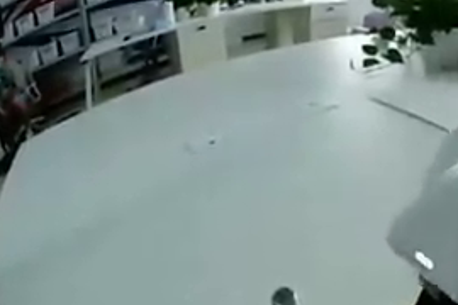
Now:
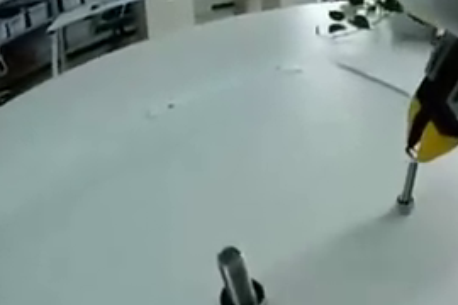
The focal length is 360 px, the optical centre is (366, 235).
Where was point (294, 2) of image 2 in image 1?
[325, 34]
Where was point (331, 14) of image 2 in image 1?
[364, 48]
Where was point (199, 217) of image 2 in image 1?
[246, 255]
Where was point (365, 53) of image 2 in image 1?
[400, 87]
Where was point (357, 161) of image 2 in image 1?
[398, 199]
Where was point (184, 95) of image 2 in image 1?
[223, 132]
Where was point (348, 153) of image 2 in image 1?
[390, 190]
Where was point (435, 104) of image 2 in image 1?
moved
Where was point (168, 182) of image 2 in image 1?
[213, 219]
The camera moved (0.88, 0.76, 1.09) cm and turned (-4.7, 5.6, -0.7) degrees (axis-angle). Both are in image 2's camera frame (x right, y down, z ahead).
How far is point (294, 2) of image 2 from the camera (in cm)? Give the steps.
In image 1: (325, 34)
Lens distortion: too large to triangulate
Depth by eye ≈ 269.3 cm
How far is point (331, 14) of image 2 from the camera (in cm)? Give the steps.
In image 1: (364, 48)
Lens distortion: too large to triangulate
Depth by eye ≈ 76.6 cm
